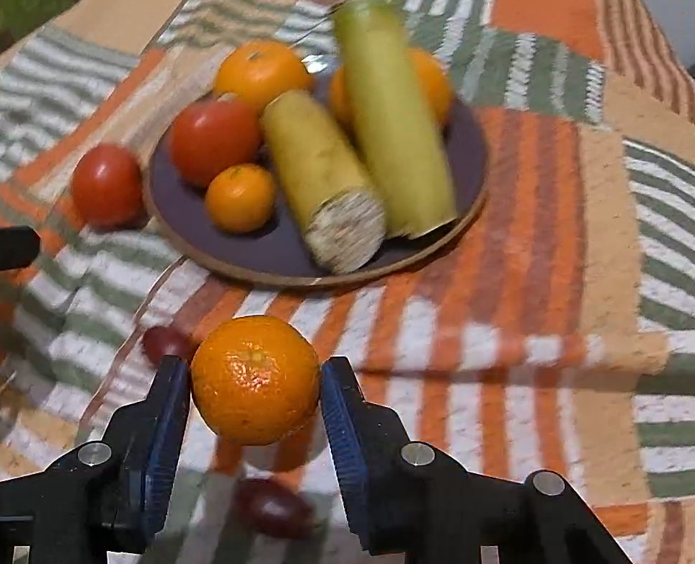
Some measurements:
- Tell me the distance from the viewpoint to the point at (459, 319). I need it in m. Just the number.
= 0.173
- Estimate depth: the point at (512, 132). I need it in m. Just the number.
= 0.257
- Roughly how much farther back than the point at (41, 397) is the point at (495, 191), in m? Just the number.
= 0.071
